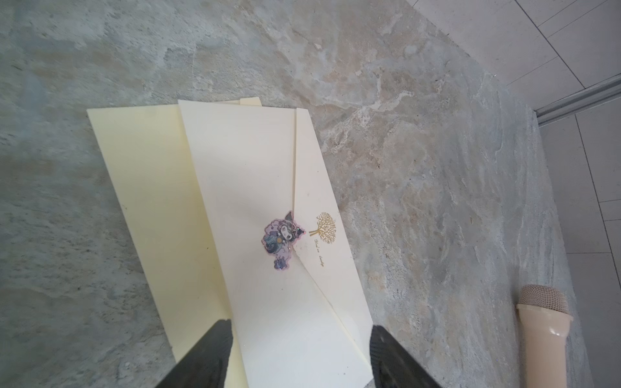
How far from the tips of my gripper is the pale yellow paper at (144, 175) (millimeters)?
123 millimeters
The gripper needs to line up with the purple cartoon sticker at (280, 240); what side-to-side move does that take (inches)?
left by 0.5 inches
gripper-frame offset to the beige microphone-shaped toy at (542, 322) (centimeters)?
right by 31.1 centimeters; down by 15.7 centimeters; forward by 11.9 centimeters
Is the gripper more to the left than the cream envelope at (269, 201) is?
no
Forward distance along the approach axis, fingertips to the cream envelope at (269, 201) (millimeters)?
90 millimeters
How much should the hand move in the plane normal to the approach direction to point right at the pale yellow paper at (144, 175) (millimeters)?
left by 93 millimeters; up by 44 millimeters
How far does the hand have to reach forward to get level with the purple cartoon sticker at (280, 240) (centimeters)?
7.5 centimeters
